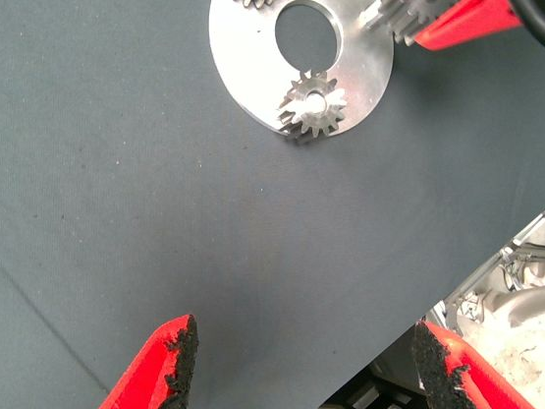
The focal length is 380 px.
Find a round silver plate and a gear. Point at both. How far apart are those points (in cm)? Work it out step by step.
Round silver plate: at (251, 66), depth: about 25.1 cm
Gear: at (310, 107), depth: about 24.6 cm
Difference in the image plane: about 4.8 cm
Depth difference = 25.1 - 24.6 = 0.5 cm
Distance = sqrt(difference in the image plane^2 + depth difference^2) = sqrt(4.8^2 + 0.5^2) = 4.8 cm
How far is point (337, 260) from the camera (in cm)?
28.8
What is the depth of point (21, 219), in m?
0.218
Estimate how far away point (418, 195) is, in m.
0.309
